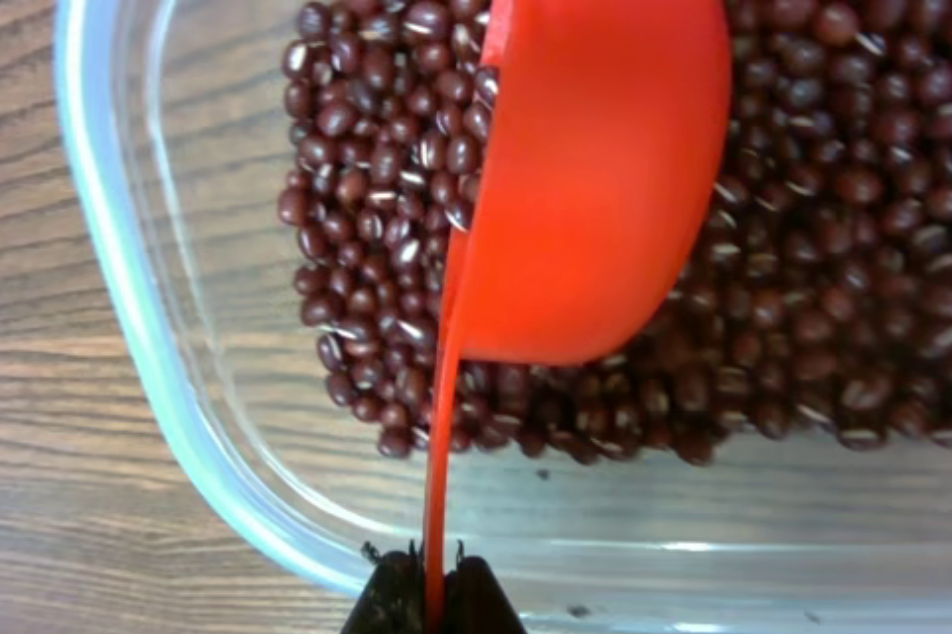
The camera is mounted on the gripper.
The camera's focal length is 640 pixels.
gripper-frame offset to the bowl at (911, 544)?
It's 11.2 cm right, 3.5 cm down and 5.0 cm forward.
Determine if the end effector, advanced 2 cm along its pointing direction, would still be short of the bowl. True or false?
True
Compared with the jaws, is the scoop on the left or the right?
I'm going with right.
